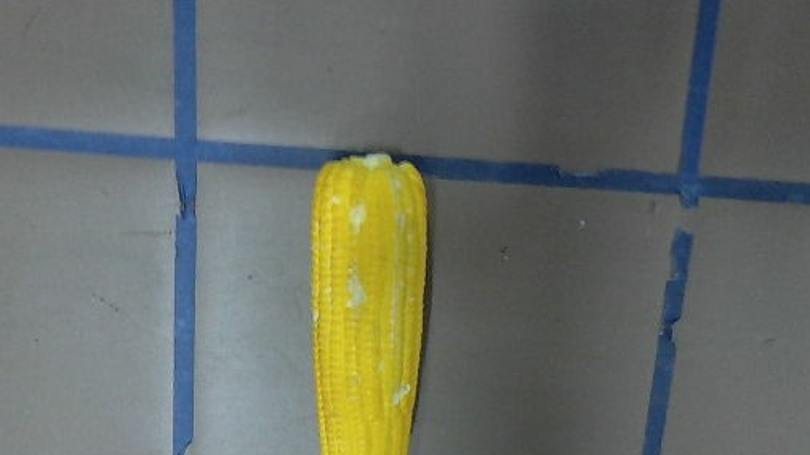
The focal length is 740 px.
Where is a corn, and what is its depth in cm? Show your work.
Pixel: (368, 281)
Edge pixels: (314, 348), (420, 351)
Size in the image = sqrt((420 - 314)^2 + (351 - 348)^2) = 106 px
True size: about 4.5 cm
Distance from the camera = focal length * true size / size in the image = 740 * 4.5 / 106 = 31.4 cm
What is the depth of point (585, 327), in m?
0.340
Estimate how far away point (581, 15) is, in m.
0.312
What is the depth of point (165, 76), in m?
0.312
